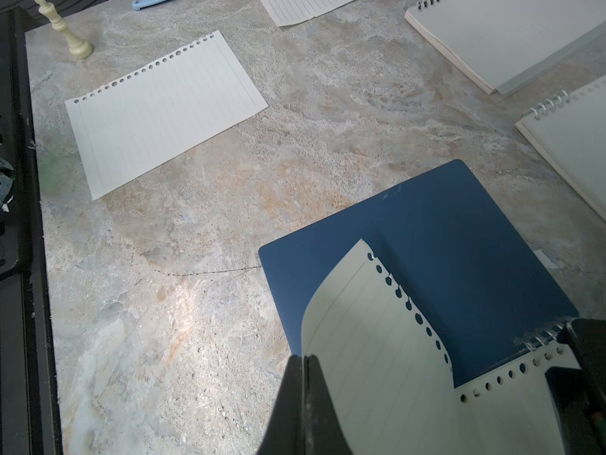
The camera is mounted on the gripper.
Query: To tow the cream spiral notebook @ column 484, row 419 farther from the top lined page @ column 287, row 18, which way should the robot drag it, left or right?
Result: Right.
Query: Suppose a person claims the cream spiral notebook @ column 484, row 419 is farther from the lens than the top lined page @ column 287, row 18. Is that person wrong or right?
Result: Wrong.
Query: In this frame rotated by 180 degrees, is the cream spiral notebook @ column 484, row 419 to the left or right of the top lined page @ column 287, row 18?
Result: Left.
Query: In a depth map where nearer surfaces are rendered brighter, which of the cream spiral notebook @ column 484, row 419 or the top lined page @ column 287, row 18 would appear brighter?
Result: The cream spiral notebook.
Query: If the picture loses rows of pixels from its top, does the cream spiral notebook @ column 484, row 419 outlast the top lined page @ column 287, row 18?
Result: Yes.
